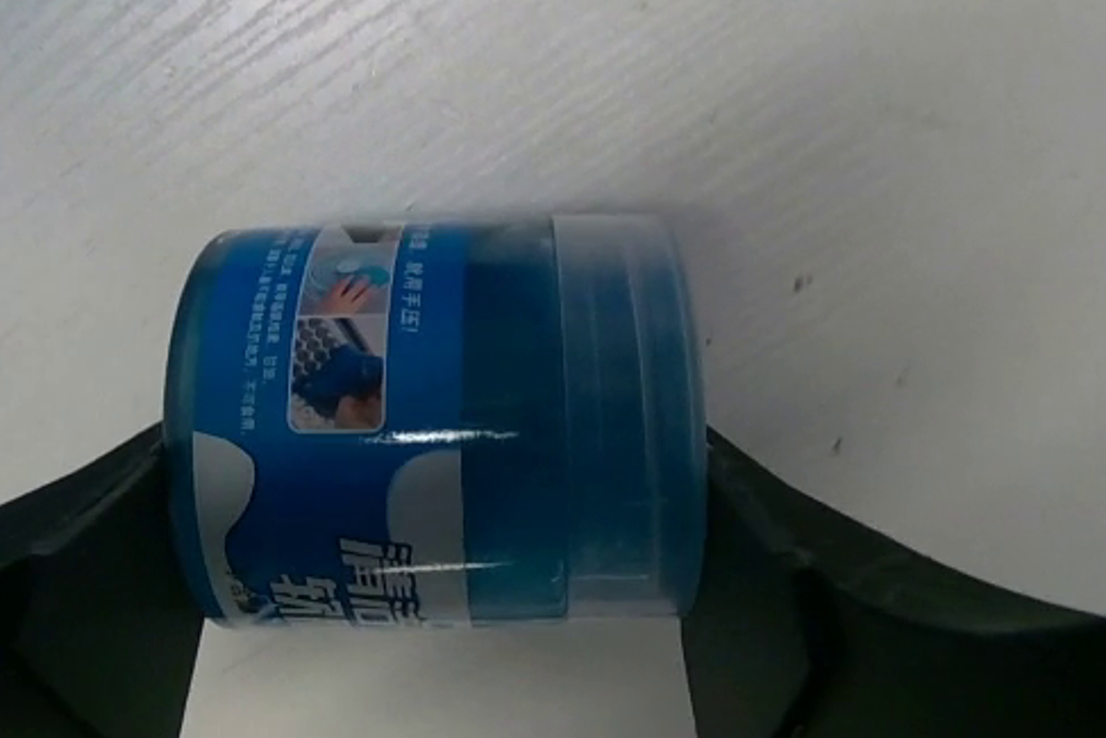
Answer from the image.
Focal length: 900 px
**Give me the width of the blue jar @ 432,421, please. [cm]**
~7.1 centimetres

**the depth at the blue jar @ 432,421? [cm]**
~11.5 centimetres

